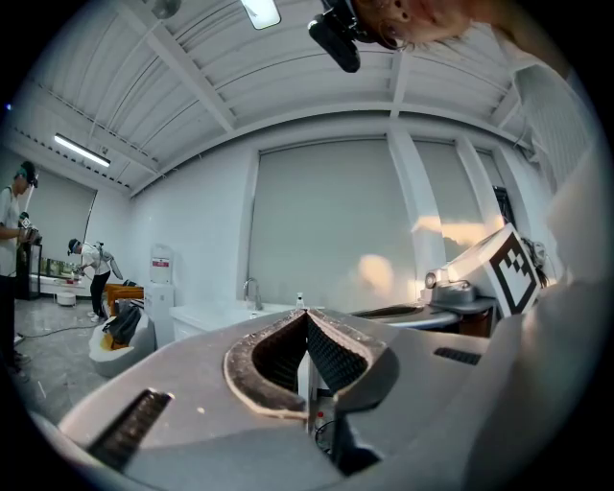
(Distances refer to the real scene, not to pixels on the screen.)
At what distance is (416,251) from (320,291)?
0.909 m

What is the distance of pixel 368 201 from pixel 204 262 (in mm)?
1781

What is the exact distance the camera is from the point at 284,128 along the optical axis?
4.839 ft

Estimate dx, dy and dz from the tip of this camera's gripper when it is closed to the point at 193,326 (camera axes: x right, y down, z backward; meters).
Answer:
(-0.699, 0.472, -0.578)

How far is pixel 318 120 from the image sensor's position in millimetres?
1386

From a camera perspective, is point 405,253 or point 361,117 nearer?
point 405,253

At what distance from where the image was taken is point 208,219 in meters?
1.467

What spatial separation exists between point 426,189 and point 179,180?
3294 mm

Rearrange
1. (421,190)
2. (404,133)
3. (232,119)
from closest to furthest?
(421,190)
(404,133)
(232,119)

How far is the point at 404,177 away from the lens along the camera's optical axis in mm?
1169

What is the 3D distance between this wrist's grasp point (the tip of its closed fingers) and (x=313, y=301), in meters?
1.179

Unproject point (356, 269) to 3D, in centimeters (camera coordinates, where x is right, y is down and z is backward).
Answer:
(43.7, 23.8, -117.6)

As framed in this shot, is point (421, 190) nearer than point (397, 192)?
Yes

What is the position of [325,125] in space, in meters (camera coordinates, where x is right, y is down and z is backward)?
(0.233, -1.312, -1.352)

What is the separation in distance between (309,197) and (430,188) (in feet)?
3.770

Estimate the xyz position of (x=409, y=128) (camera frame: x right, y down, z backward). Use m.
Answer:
(1.219, -1.325, -1.210)

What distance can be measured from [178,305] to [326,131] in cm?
272.6

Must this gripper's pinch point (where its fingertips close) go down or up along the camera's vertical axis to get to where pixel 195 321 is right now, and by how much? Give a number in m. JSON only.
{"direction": "down", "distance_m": 0.427}

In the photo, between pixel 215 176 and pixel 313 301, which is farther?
pixel 215 176

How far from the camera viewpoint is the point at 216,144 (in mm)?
1564

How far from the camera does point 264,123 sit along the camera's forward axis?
136.3 centimetres

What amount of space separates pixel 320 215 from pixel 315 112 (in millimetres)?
1157

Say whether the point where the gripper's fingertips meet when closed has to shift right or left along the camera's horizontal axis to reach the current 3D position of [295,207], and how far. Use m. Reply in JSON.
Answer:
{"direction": "left", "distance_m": 0.097}

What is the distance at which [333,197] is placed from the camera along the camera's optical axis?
135.4cm

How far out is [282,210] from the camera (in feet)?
4.714

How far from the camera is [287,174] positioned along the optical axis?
1526 millimetres

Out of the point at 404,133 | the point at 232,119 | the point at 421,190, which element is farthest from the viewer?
the point at 232,119
